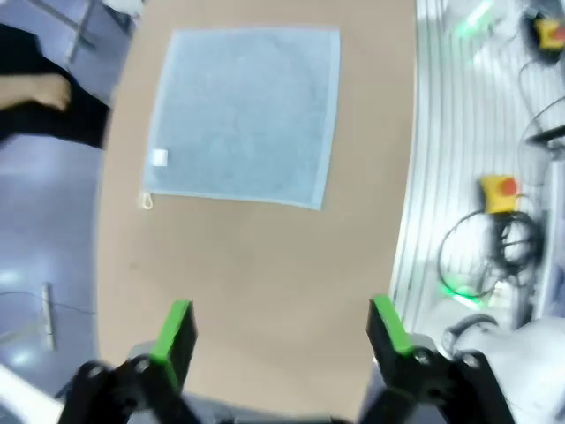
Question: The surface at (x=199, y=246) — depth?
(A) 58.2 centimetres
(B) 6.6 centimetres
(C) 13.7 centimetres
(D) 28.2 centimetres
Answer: (A)

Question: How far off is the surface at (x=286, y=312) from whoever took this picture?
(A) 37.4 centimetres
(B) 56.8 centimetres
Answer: (B)

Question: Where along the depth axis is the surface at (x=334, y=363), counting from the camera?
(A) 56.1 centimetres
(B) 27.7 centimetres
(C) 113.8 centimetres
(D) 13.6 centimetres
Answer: (A)

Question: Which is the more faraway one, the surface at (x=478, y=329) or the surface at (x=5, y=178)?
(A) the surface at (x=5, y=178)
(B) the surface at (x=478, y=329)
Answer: (A)

